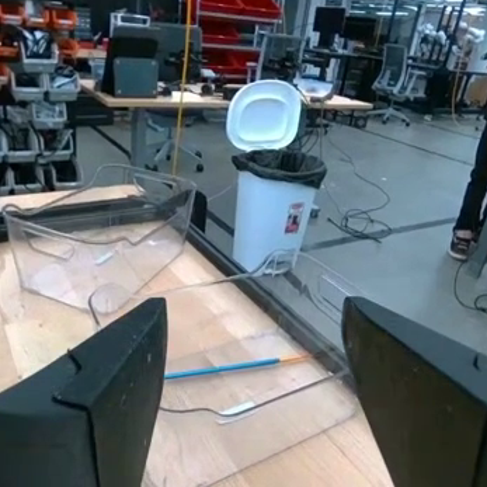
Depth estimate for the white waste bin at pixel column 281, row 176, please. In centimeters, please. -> I'd say 210.0 cm.
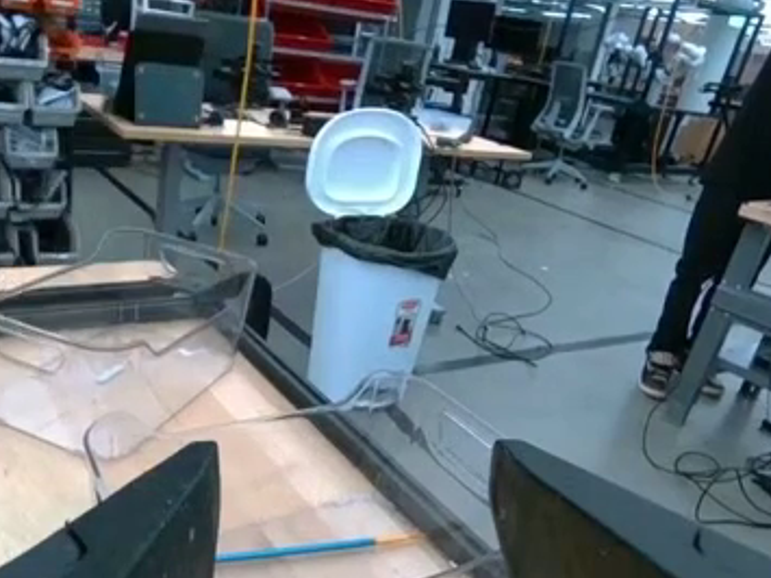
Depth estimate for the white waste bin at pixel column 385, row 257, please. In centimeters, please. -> I'd say 210.8 cm.
